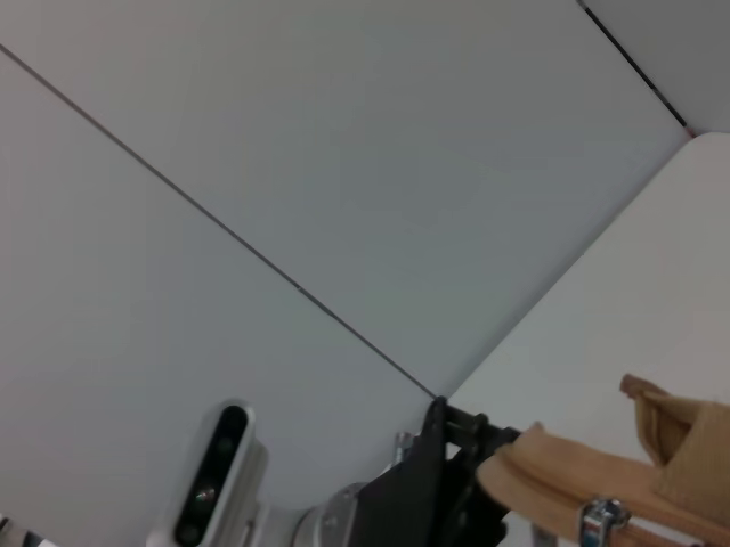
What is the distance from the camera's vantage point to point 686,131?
0.746 m

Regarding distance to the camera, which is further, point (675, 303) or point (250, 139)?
point (250, 139)

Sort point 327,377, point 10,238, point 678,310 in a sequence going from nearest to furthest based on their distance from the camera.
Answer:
point 678,310, point 10,238, point 327,377

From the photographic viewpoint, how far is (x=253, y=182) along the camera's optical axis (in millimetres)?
685

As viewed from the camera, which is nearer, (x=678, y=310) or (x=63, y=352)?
(x=678, y=310)

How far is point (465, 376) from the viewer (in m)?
0.783

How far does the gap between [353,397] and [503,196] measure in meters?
0.274

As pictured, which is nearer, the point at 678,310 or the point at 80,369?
the point at 678,310

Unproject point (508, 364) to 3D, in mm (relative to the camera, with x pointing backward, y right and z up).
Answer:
(-721, 141, -93)

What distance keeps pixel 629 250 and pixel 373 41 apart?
0.323 m

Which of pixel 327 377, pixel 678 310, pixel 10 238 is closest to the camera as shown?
pixel 678 310

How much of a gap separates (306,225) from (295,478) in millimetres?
290

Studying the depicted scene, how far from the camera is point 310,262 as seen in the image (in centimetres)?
71.8

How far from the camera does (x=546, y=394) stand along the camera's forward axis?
0.643m

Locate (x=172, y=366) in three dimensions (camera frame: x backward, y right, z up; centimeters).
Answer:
(-71.8, -20.7, -9.5)

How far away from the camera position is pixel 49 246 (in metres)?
0.663

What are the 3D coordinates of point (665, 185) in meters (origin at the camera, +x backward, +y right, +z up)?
(-0.716, 0.301, 0.093)

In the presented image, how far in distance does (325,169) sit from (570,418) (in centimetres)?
33.2

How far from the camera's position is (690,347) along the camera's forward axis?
54.5cm

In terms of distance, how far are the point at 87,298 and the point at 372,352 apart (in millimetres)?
296

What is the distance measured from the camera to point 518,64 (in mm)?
699

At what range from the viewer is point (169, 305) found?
0.701 m
